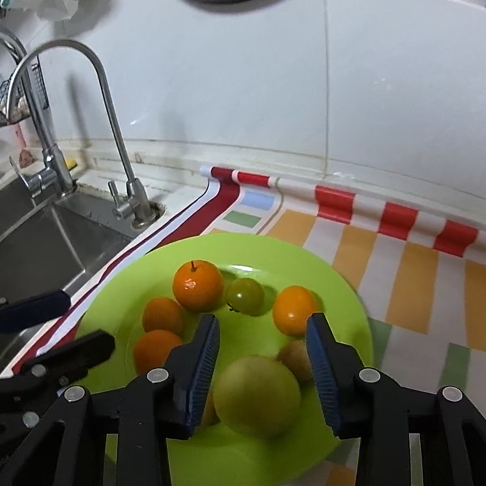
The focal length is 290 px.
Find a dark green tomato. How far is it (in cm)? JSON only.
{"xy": [244, 294], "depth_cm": 21.0}
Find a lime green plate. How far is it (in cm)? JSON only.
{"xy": [220, 462], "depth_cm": 12.6}
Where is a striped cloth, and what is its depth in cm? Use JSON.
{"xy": [454, 296], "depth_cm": 21.6}
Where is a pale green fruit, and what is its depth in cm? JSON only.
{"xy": [257, 393], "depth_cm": 13.1}
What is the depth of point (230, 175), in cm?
34.2
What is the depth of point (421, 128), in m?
0.22
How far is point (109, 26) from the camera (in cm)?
29.6
